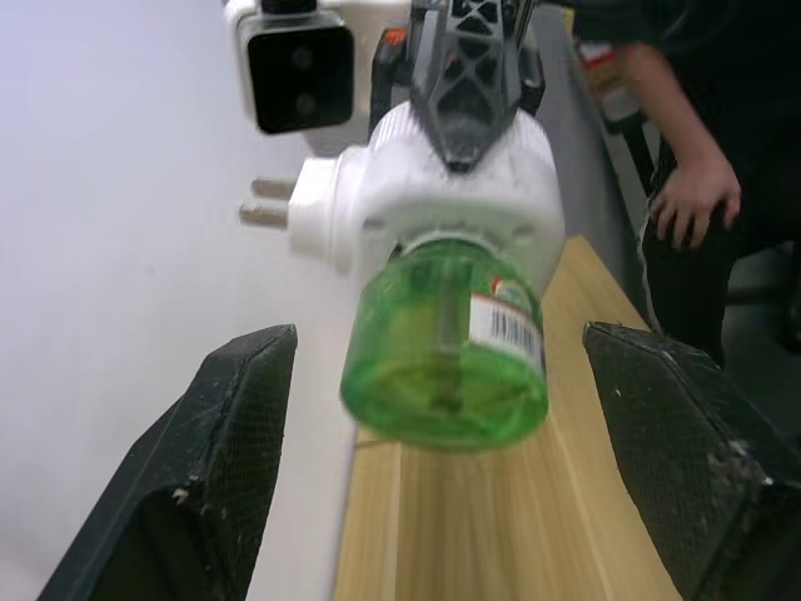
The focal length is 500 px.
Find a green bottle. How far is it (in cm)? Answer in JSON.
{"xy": [446, 366], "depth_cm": 9.0}
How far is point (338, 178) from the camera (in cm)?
12.0
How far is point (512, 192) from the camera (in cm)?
10.7
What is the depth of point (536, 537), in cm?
33.1
